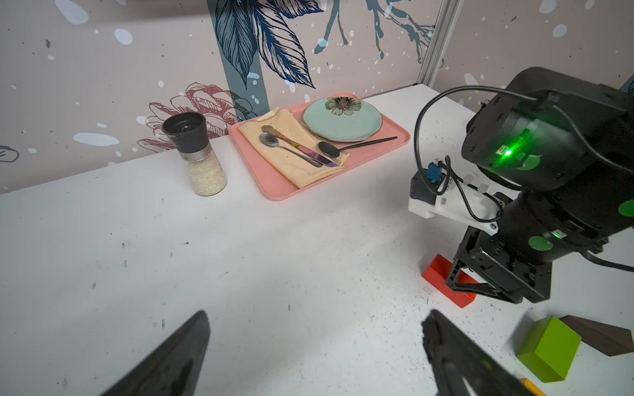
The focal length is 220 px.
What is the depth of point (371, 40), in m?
0.623
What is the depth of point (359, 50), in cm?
62.4
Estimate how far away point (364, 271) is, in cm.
32.9
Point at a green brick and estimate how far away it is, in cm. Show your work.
Pixel: (549, 349)
Endpoints: (536, 376), (564, 324)
Span in pixels = √((564 - 536)² + (376 - 324)²) = 59 px
True span ≈ 6.7 cm
Distance = focal length · true span / span in pixels = 220 · 6.7 / 59 = 25.0 cm
